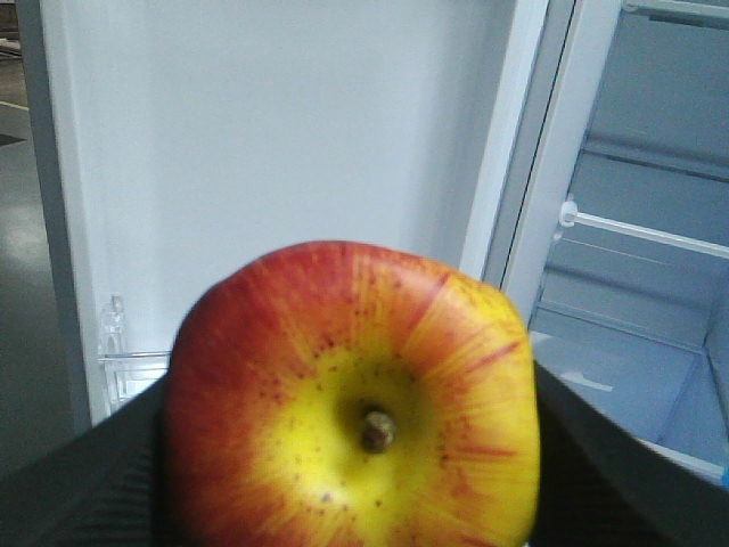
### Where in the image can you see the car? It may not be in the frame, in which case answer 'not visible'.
not visible

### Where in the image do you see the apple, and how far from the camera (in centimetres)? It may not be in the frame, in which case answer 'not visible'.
354,389, 8.8 cm

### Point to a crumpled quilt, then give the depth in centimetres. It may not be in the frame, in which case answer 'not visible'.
not visible

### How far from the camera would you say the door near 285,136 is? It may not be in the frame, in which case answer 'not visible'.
42.0 cm

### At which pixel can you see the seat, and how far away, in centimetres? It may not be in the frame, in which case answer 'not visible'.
not visible

